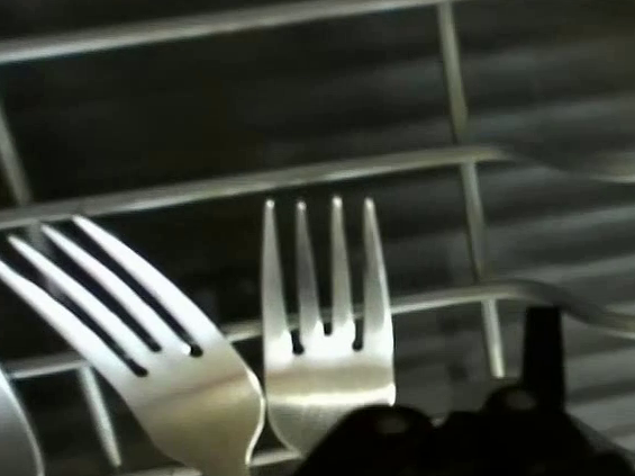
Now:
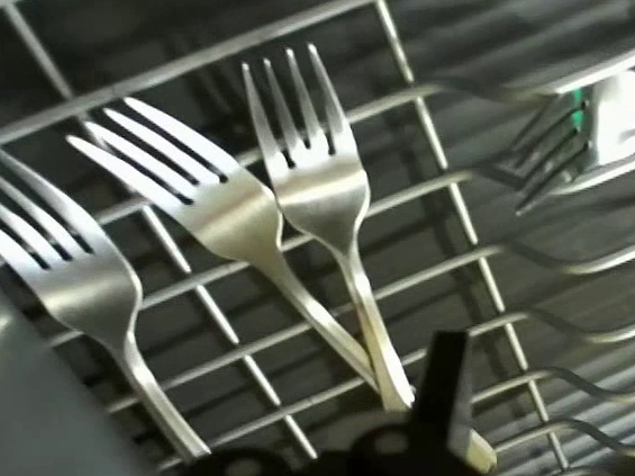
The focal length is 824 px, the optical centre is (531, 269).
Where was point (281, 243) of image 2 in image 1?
[252, 455]
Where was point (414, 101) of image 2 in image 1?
[482, 303]
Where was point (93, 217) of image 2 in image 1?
[2, 368]
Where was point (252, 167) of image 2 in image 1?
[242, 343]
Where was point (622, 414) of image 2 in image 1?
out of view
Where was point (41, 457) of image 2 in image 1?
out of view
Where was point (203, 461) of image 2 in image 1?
on the gripper
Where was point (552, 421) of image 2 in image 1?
out of view
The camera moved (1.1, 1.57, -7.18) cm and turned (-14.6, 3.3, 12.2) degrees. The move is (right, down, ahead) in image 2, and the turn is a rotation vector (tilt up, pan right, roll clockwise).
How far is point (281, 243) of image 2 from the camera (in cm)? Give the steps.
In image 1: (252, 455)
Lens distortion: small
Corrected for the turn = (252, 455) rotated by (14.6, -3.3, -12.2) degrees = (232, 304)
Parallax in y = 304 - 243 = 61 px
Pixels from centre = 304 - 269 = 35 px
Depth = (focal length * move down - pixels from centre * move ahead) / parallax = (824 * 1.57 - 35 * (-7.18)) / 61 = (1293.68 - (-251.3)) / 61 = 1544.98 / 61 = 25.3 cm
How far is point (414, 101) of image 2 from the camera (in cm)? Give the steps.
In image 1: (482, 303)
Lens distortion: small
Corrected for the turn = (482, 303) rotated by (14.6, -3.3, -12.2) degrees = (419, 107)
Parallax in y = 107 - 101 = 6 px, too small to triangulate
Depth by eye: about 25.2 cm
